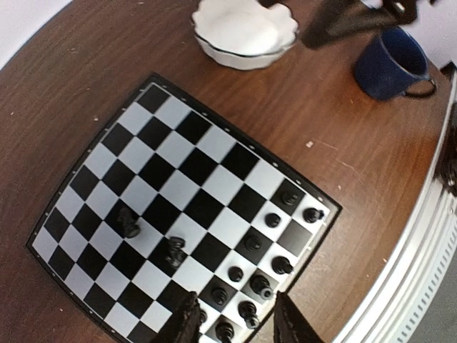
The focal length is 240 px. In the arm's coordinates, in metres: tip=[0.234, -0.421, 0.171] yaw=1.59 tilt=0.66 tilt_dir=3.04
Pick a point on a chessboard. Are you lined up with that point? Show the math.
Chessboard: pixel (175, 205)
Where the gripper would land if lowered straight down: (224, 263)
Gap right in the picture ≈ -0.051 m
Gap up in the picture ≈ 0.059 m
Picture right, in the arm's axes = (cos(yaw), sin(yaw)) = (cos(1.59), sin(1.59)) = (-0.019, 1.000)
Picture up, in the arm's axes = (-sin(yaw), cos(yaw)) = (-1.000, -0.019)
Move = gap right × picture right + gap up × picture up = -0.051 × (-0.019, 1.000) + 0.059 × (-1.000, -0.019) = (-0.058, -0.052) m
Target = tip + move = (0.234, -0.421) + (-0.058, -0.052) = (0.176, -0.473) m
Distance to move = √((-0.058)² + (-0.052)²) = 0.078 m
Lined up (within 0.02 m)? 0.078 ≥ 0.02, so no
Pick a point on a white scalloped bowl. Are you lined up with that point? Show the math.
White scalloped bowl: pixel (243, 35)
Where the gripper would land if lowered straight down: (224, 263)
Gap right in the picture ≈ 0.023 m
Gap up in the picture ≈ 0.296 m
Picture right, in the arm's axes = (cos(yaw), sin(yaw)) = (cos(1.59), sin(1.59)) = (-0.019, 1.000)
Picture up, in the arm's axes = (-sin(yaw), cos(yaw)) = (-1.000, -0.019)
Move = gap right × picture right + gap up × picture up = 0.023 × (-0.019, 1.000) + 0.296 × (-1.000, -0.019) = (-0.296, 0.017) m
Target = tip + move = (0.234, -0.421) + (-0.296, 0.017) = (-0.062, -0.404) m
Distance to move = √((-0.296)² + 0.017²) = 0.296 m
Lined up (within 0.02 m)? 0.296 ≥ 0.02, so no
